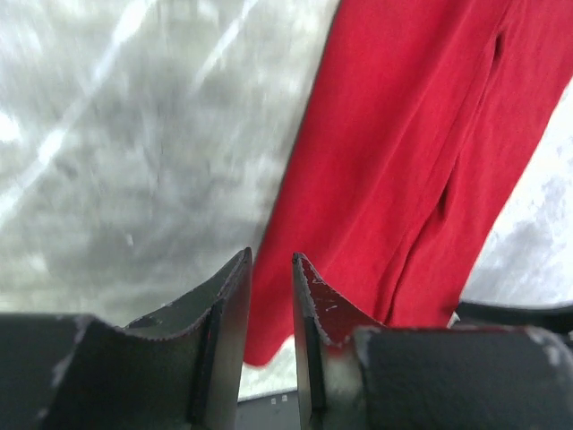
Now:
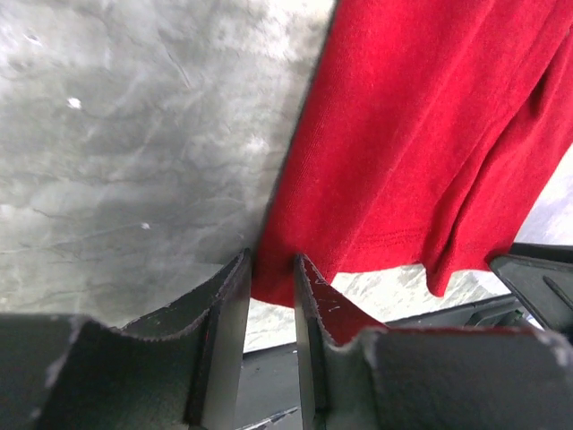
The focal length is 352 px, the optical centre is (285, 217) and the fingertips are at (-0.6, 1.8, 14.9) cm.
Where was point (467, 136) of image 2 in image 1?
[394, 233]
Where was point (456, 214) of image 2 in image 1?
[393, 290]
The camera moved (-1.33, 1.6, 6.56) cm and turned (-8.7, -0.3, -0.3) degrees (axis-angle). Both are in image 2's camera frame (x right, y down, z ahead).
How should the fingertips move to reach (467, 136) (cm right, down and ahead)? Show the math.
Same point in image 1: (394, 233)
Lens distortion: small
Without the rotation = (394, 233) rotated by (8.7, 0.3, 0.3) degrees = (397, 180)
Shift in x = 397 − 467 = -70 px
Pixels from centre = 397 − 285 = 112 px
Depth = (focal length × move right − pixels from centre × move ahead) ÷ shift = (352 × (-1.33) − 112 × 6.56) ÷ (-70) = (-468.16 − 734.72) ÷ (-70) = -1202.88 ÷ (-70) = 17.2 cm
Right of the camera ≈ 9.1 cm
Down from the camera ≈ -4.0 cm
From the fingertips = (right, down, depth) − fingertips = (9.1, -4.0, 17.2) − (-0.6, 1.8, 14.9) = (9.7, -5.8, 2.3) cm
Between the fingers? no
